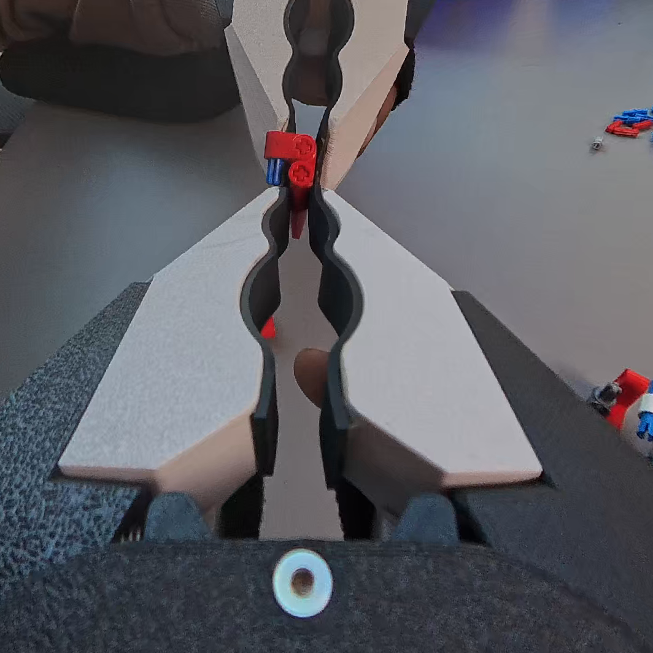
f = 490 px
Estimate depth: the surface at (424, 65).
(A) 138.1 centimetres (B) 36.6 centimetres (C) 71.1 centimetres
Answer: (B) 36.6 centimetres
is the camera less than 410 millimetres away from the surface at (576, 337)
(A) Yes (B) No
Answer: (A) Yes
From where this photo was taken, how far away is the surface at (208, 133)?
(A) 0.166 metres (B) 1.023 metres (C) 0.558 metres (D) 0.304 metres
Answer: (D) 0.304 metres
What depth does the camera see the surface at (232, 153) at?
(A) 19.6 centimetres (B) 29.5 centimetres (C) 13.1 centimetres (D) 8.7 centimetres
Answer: (B) 29.5 centimetres
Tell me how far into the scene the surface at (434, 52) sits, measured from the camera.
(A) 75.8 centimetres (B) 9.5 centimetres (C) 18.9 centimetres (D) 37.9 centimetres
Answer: (D) 37.9 centimetres
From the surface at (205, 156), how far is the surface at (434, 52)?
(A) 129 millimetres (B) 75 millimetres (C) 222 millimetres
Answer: (C) 222 millimetres
